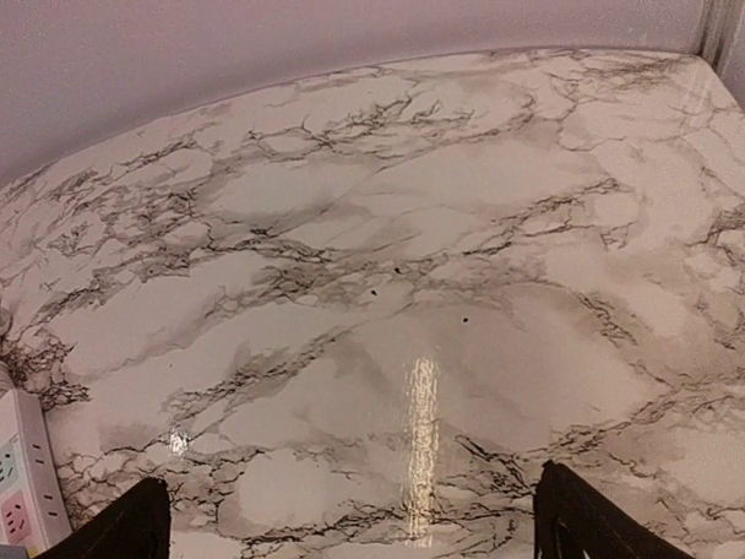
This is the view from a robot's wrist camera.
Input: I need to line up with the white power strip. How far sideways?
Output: Just about 0.218 m to the left.
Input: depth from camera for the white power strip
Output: It's 0.204 m away.
